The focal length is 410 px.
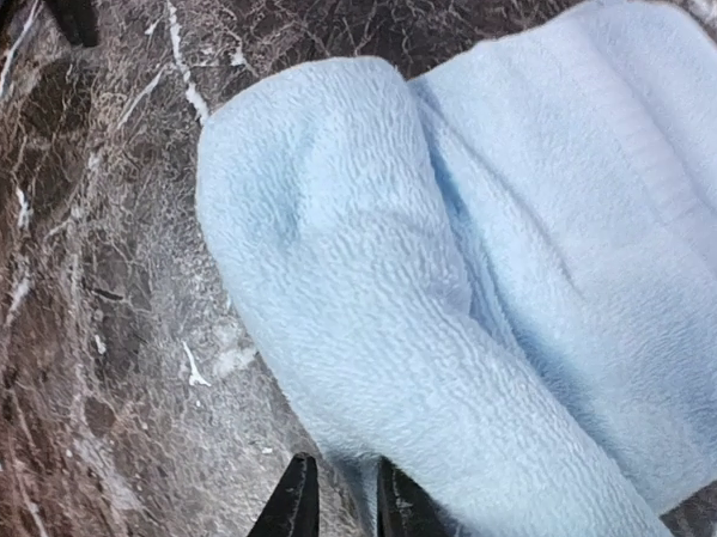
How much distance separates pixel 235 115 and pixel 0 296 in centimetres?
16.8

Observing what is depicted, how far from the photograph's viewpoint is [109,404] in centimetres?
13.0

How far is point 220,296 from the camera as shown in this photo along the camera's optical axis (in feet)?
0.437

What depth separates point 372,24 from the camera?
0.493ft

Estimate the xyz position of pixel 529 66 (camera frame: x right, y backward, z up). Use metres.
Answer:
(0.055, -0.112, 0.064)

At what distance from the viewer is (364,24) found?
15.1 centimetres

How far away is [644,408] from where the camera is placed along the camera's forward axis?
84 mm

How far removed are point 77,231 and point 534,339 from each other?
0.179m

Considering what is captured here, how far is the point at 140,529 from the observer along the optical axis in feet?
0.386

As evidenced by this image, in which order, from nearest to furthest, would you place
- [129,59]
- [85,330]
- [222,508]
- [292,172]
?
1. [292,172]
2. [222,508]
3. [85,330]
4. [129,59]

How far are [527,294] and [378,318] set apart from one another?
42 mm

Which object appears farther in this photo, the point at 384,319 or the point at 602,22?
the point at 602,22

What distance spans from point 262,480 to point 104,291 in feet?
0.310

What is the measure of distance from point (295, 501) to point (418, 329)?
4.1 cm

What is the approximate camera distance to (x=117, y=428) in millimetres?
128

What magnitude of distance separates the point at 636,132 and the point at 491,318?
7.6cm

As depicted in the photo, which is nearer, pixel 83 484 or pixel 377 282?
pixel 377 282

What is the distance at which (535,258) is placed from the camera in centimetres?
9.7

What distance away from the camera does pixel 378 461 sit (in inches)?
3.16

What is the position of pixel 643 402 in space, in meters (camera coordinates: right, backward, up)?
(0.074, -0.084, -0.035)

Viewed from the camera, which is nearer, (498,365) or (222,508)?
(498,365)

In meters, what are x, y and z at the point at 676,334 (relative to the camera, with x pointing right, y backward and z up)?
(0.083, -0.084, -0.018)

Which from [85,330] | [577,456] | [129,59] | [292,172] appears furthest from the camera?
[129,59]
